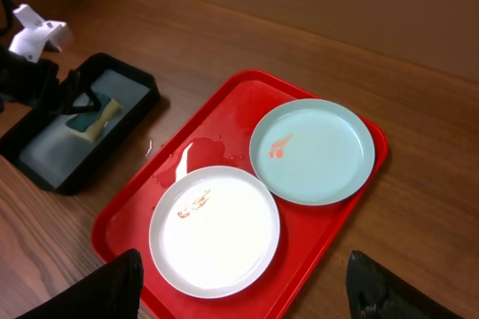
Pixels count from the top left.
Is the white plate at (x=215, y=221) sitting left or right of the fingertips? Answer in JSON.
Answer:
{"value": "left"}
Does reaching the red tray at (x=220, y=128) mean moving the hand left or right? Answer in JSON.
Answer:
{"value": "left"}
What is the remaining forward travel for the fingers to reach the red tray, in cm? Answer in JSON.
Answer:
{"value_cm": 40.4}
